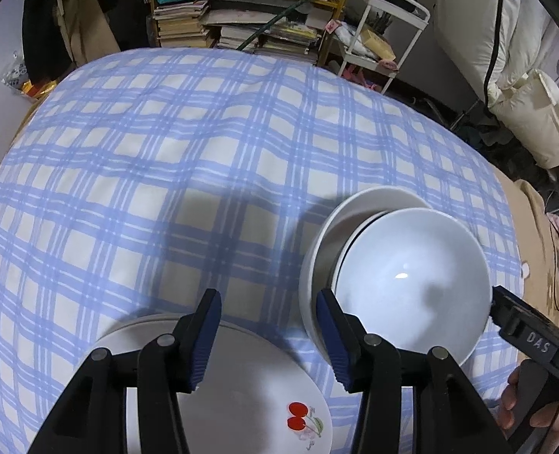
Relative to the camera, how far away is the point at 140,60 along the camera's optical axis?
9.61 inches

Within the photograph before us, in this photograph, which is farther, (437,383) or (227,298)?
(227,298)

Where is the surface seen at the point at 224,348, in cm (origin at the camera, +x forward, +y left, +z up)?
(12.8, 3.3, -7.4)

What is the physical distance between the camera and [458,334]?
4.87 inches

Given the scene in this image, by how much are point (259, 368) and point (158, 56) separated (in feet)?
1.33

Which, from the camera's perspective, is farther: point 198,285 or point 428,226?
point 198,285

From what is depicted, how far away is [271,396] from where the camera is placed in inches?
5.30

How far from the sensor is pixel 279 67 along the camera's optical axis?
272 mm

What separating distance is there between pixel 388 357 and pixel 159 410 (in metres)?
0.07

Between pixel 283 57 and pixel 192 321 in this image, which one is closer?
pixel 192 321

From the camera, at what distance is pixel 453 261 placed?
0.448ft

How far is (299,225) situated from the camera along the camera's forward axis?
191 millimetres

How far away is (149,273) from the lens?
153 mm

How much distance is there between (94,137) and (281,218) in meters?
0.22

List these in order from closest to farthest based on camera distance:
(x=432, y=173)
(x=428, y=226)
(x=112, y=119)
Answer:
(x=428, y=226) < (x=112, y=119) < (x=432, y=173)

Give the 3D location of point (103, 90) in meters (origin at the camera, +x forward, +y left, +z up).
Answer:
(0.211, 0.234, 0.188)

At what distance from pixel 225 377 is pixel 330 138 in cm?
24.0

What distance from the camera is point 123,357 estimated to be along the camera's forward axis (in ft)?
0.21

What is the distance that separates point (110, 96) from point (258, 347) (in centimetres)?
32.3

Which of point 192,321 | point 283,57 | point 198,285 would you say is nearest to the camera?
point 192,321

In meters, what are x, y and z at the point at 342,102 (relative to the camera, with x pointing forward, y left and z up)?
(0.268, -0.083, 0.161)

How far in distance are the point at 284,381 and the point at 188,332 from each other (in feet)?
0.30

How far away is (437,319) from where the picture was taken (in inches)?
5.53
